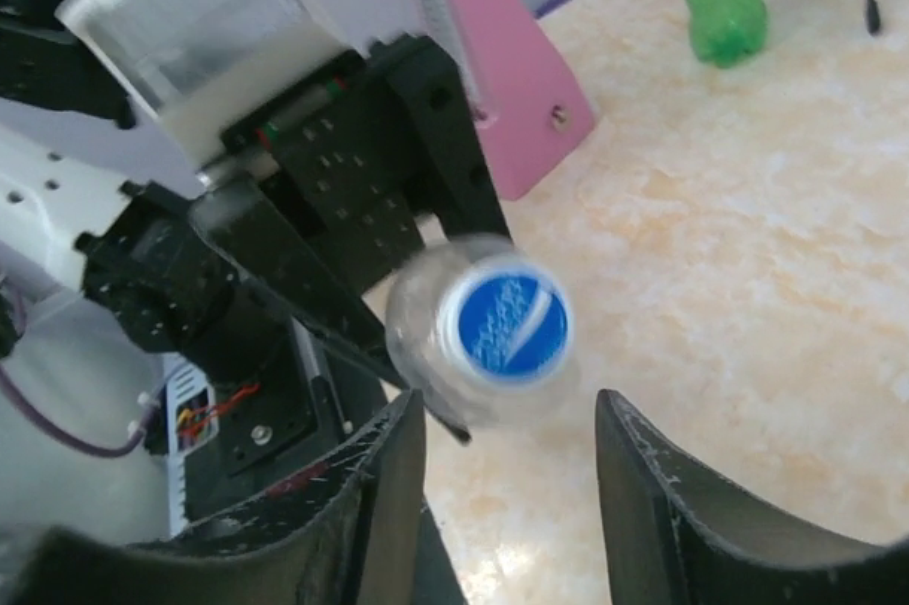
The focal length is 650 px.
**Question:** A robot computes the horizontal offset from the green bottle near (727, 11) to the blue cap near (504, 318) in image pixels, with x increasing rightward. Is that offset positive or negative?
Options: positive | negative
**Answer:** negative

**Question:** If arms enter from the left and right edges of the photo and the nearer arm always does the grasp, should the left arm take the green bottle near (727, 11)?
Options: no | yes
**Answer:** no

